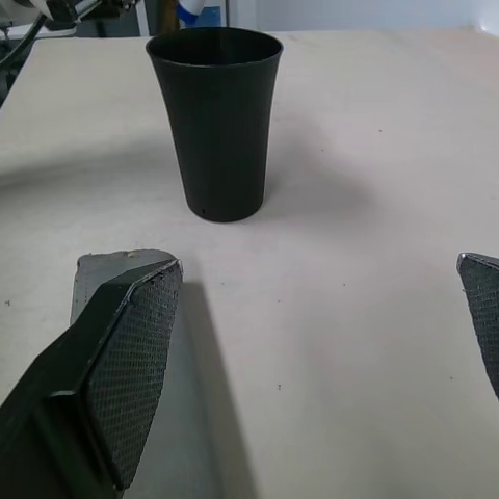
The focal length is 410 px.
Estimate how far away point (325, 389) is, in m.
0.210
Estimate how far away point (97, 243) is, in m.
0.292
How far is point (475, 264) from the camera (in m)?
0.096
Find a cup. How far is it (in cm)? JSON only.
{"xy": [217, 125], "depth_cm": 25.4}
